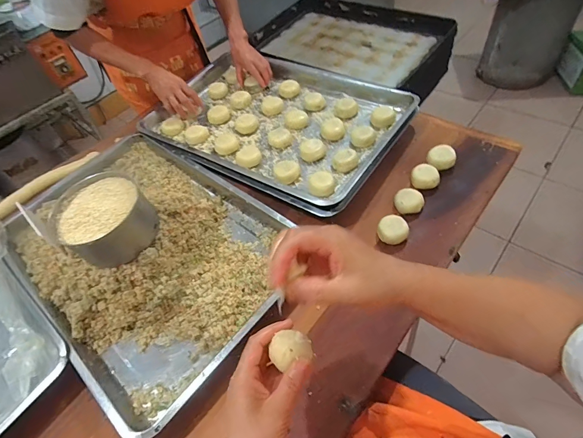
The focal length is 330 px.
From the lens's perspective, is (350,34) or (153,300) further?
(350,34)

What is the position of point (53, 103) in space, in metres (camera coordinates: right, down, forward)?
(-1.089, -0.530, 1.529)

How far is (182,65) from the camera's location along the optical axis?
103.4 cm

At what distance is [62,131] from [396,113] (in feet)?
7.216

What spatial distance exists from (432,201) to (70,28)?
842mm

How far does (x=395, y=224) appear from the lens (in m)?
0.597

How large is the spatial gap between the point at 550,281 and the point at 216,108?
1.265 meters

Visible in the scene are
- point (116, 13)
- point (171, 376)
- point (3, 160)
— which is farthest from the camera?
point (3, 160)

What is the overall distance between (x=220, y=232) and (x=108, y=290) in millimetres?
221

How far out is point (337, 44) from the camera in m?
1.163

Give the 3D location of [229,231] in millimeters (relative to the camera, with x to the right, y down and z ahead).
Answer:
(-124, 24, 670)

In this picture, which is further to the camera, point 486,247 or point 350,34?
point 486,247

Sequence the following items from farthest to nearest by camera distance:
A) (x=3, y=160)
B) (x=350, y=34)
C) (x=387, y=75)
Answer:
(x=3, y=160) > (x=350, y=34) > (x=387, y=75)

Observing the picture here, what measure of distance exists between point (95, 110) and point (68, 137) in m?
0.288

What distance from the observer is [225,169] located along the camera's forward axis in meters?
0.703

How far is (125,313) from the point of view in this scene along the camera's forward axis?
545 mm

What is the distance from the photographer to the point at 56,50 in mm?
1450

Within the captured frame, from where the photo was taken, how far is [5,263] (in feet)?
2.110

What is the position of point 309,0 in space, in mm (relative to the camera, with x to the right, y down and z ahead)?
(73, -876, 1341)

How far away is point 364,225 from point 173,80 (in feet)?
1.916

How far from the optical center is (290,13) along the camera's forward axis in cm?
132.2

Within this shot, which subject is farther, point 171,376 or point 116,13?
point 116,13

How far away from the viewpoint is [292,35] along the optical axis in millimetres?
1221
